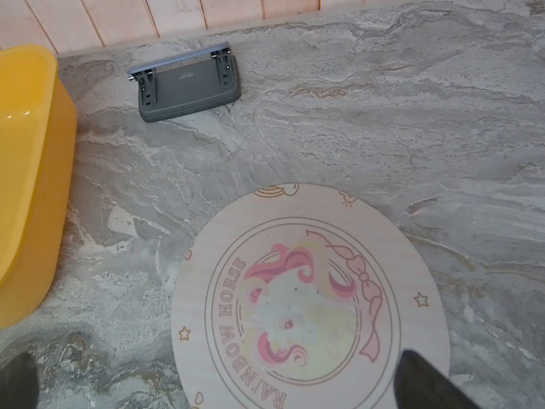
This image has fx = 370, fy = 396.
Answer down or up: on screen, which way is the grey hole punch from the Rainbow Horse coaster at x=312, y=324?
Up.
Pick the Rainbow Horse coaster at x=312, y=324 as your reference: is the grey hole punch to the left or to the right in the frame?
Left.
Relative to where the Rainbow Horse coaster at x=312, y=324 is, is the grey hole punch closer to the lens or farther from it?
Farther.
